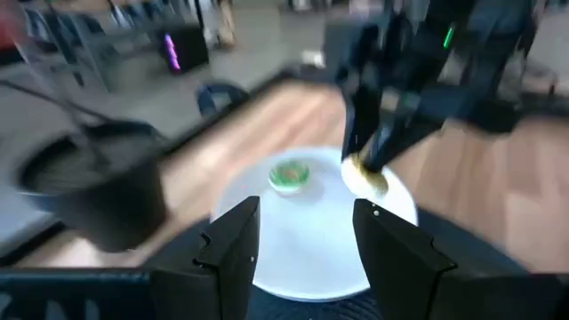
Input: Say whether I should move up or down, in my camera's view, to point at the white plate at pixel (x=308, y=263). Reply in plain English.
Output: Should be down.
Input: how far ahead along the gripper direction is the white plate at pixel (x=308, y=263)
Give it in centimetres. Reply in plain English.
Output: 11.2 cm in the pointing direction.
